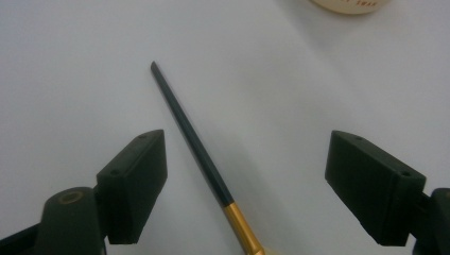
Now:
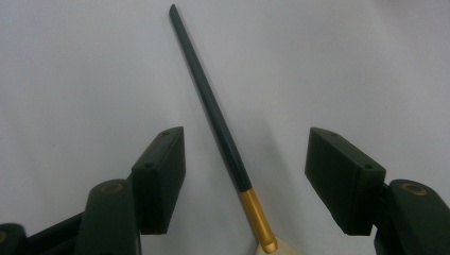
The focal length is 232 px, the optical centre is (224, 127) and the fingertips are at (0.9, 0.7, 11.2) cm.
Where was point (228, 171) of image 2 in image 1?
[209, 186]
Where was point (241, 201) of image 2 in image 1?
[226, 215]
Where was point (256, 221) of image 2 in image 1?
[242, 233]
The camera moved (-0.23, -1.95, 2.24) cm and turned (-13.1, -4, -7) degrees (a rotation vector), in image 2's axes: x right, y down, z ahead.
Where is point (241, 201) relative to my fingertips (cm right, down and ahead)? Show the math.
In image 1: (226, 215)
Lens distortion: small
Without the rotation = (226, 215) rotated by (13.1, 4, 7) degrees = (235, 159)
Parallax in y = 159 − 201 = -42 px
Pixels from centre = 159 − 127 = 32 px
Depth = (focal length × move down − pixels from centre × move ahead) ÷ parallax = (232 × (-1.95) − 32 × 2.24) ÷ (-42) = (-452.4 − 71.68) ÷ (-42) = -524.08 ÷ (-42) = 12.5 cm
Right of the camera = (x − centre x) × depth ÷ focal length = (241 − 224) × 12.5 ÷ 232 = 0.9 cm
Down from the camera = (y − centre y) × depth ÷ focal length = (201 − 127) × 12.5 ÷ 232 = 4.0 cm
From the fingertips = (right, down, depth) − fingertips = (0.9, 4.0, 12.5) − (0.9, 0.7, 11.2) = (0.0, 3.3, 1.3) cm
Between the fingers? no
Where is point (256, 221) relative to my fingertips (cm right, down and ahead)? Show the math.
In image 1: (242, 233)
Lens distortion: small
Without the rotation = (242, 233) rotated by (13.1, 4, 7) degrees = (247, 177)
Parallax in y = 177 − 221 = -44 px
Pixels from centre = 177 − 127 = 50 px
Depth = (focal length × move down − pixels from centre × move ahead) ÷ parallax = (232 × (-1.95) − 50 × 2.24) ÷ (-44) = (-452.4 − 112) ÷ (-44) = -564.4 ÷ (-44) = 12.8 cm
Right of the camera = (x − centre x) × depth ÷ focal length = (256 − 224) × 12.8 ÷ 232 = 1.8 cm
Down from the camera = (y − centre y) × depth ÷ focal length = (221 − 127) × 12.8 ÷ 232 = 5.2 cm
From the fingertips = (right, down, depth) − fingertips = (1.8, 5.2, 12.8) − (0.9, 0.7, 11.2) = (0.9, 4.5, 1.6) cm
Between the fingers? no
